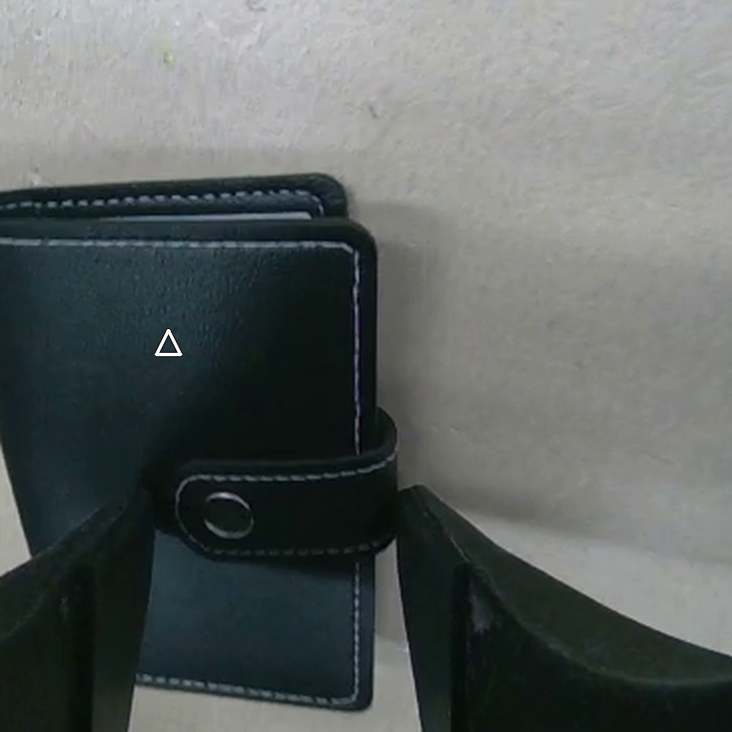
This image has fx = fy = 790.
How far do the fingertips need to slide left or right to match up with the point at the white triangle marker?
Left: 0.7 in.
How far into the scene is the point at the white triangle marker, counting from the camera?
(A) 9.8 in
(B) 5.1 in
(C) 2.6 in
(B) 5.1 in
